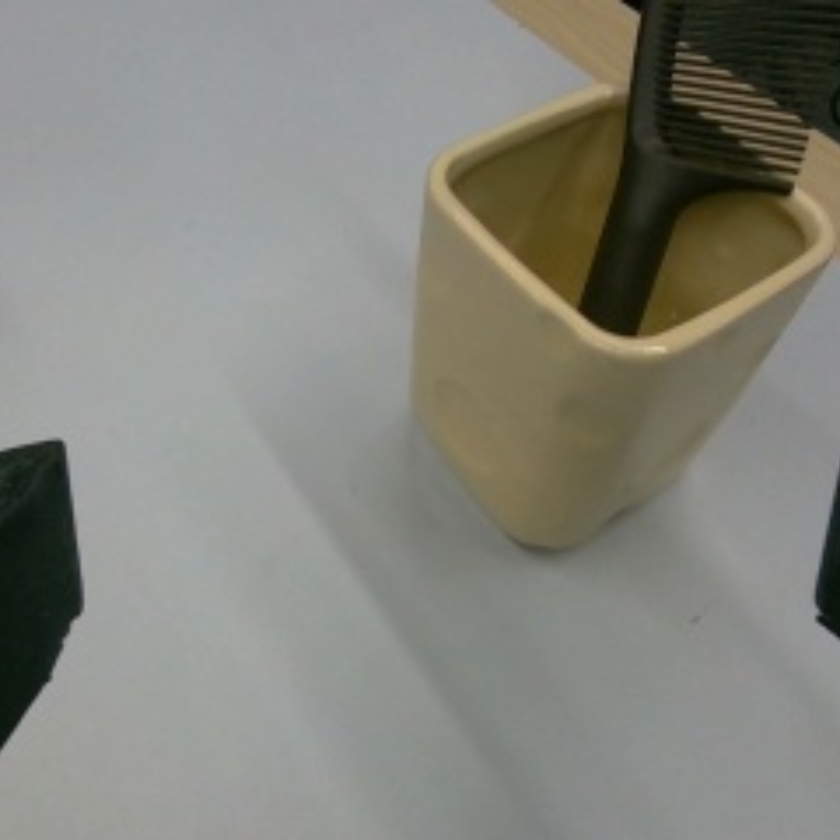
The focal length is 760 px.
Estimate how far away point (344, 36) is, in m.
0.420
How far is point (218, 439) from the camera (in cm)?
27.6
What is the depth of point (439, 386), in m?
0.235
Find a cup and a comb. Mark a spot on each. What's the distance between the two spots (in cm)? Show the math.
Cup: at (568, 411), depth ≈ 18.1 cm
Comb: at (733, 57), depth ≈ 18.6 cm
Difference across the image ≈ 9.7 cm
Depth difference = 18.6 - 18.1 = 0.5 cm
Straight-line distance = √(difference across the image² + depth difference²) = √(9.7² + 0.5²) = 9.7 cm
